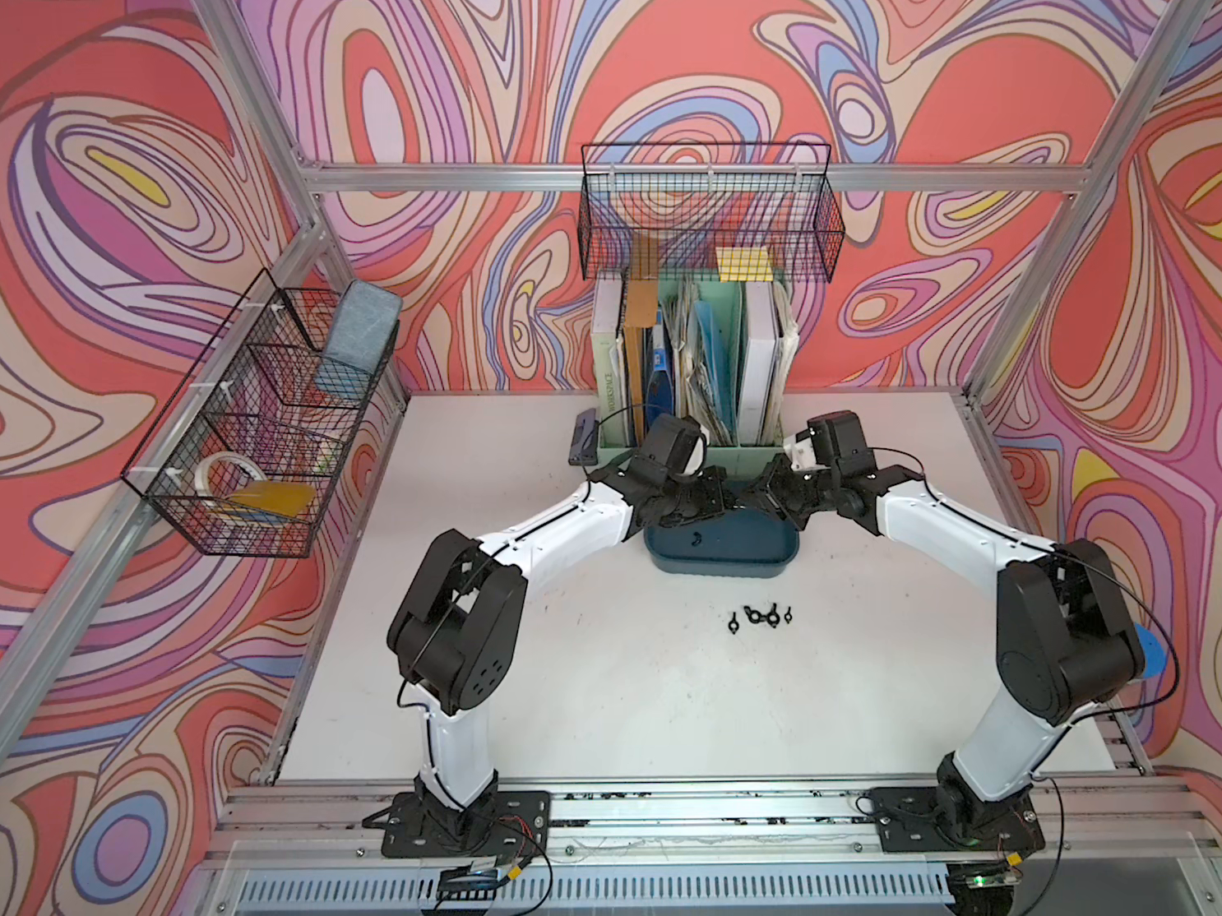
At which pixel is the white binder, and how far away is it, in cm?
(759, 338), 93.7 cm
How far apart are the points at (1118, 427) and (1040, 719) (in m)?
0.578
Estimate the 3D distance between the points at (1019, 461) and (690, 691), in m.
0.757
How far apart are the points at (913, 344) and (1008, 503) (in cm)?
34.6
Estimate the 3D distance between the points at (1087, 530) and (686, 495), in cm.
66.8
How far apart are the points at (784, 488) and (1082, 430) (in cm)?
52.3
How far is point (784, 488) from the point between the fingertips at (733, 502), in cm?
10.3
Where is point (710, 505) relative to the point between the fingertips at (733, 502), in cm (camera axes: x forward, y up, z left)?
-9.3, 0.5, 4.3
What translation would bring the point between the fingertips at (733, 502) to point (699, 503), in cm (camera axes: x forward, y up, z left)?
-9.9, 0.8, 5.8
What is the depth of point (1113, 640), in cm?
49.1
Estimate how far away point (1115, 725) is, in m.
0.847
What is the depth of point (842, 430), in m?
0.733
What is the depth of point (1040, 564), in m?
0.513
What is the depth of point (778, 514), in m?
0.845
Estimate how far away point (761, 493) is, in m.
0.813
